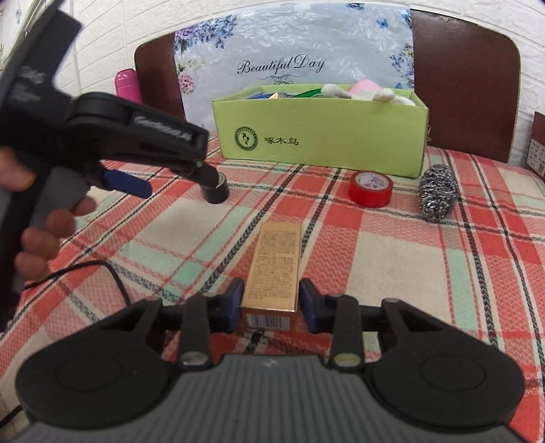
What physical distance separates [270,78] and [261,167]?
0.732 ft

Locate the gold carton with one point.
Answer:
[275,263]

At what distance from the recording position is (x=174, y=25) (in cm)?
45.1

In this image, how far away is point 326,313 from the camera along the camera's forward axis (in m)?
0.092

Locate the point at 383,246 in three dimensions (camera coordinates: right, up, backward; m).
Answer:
(0.091, -0.021, -0.200)

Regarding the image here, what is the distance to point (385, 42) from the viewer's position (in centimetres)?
32.3

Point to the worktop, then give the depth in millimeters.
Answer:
[392, 259], 188 millimeters

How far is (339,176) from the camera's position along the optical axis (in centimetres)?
30.1

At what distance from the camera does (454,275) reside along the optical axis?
16.4cm

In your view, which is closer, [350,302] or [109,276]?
[350,302]

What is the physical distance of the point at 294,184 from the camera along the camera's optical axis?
0.292 m

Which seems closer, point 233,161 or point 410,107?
point 410,107

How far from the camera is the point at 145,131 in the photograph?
4.81 inches

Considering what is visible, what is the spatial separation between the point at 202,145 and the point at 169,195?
0.173m

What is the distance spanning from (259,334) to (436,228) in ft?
0.605

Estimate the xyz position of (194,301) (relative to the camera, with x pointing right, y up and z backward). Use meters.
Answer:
(-0.028, -0.029, -0.088)

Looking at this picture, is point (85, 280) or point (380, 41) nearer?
point (85, 280)

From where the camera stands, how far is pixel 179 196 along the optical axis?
29.9 cm

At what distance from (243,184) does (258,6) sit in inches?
14.97
